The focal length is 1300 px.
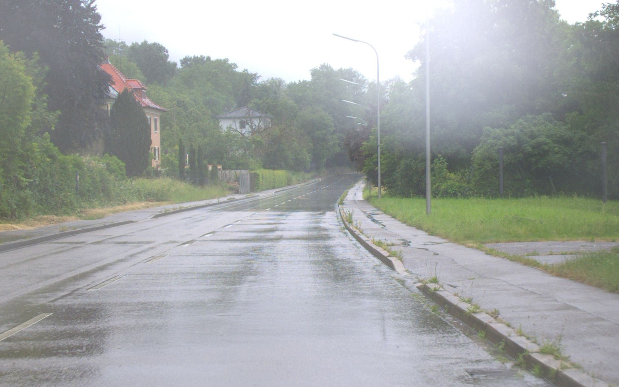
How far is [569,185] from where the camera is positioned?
64550mm

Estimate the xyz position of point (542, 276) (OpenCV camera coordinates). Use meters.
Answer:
(3.34, 1.17, 18.68)

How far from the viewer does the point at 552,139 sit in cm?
6315

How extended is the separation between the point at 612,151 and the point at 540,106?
13.1 metres

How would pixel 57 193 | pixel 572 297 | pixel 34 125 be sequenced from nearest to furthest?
pixel 572 297, pixel 34 125, pixel 57 193

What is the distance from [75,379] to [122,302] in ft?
20.7

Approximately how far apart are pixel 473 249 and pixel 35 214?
22054 mm

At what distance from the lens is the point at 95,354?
36.1 ft

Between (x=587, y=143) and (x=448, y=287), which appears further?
(x=587, y=143)

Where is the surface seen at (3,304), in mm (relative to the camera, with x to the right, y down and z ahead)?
(-3674, 1329, 15546)

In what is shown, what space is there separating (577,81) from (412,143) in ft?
34.0

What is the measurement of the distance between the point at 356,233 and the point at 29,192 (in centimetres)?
1268

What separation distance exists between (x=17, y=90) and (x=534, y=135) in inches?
1200

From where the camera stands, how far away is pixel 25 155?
43621mm

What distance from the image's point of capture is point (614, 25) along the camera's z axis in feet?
221

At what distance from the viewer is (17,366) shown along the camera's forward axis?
34.8 feet

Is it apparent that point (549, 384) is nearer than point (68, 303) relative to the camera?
Yes

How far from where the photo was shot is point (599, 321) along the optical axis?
41.1ft

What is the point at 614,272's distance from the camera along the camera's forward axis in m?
16.0

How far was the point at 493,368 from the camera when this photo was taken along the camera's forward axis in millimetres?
10499

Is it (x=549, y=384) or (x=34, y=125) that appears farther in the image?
(x=34, y=125)

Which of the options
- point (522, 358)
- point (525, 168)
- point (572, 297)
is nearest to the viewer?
point (522, 358)

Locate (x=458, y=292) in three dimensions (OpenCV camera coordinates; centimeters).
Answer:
(188, 124, 1644)
